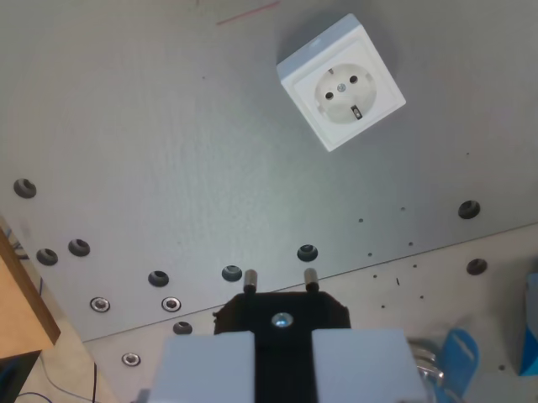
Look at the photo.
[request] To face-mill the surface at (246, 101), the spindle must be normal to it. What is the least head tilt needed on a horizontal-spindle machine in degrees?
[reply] ~90 degrees
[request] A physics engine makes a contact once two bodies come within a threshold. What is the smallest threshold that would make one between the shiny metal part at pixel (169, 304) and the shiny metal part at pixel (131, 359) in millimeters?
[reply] ~62 millimetres
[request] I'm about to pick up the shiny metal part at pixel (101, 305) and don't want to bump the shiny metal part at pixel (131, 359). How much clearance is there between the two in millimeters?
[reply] ~53 millimetres
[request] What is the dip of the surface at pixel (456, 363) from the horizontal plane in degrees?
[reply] ~70 degrees
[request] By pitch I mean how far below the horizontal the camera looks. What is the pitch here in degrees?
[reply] ~64 degrees
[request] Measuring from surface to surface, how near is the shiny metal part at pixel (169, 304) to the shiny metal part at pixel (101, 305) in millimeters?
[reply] ~46 millimetres
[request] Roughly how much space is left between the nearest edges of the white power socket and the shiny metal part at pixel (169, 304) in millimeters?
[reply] ~204 millimetres
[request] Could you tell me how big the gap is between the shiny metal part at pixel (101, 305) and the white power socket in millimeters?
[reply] ~246 millimetres
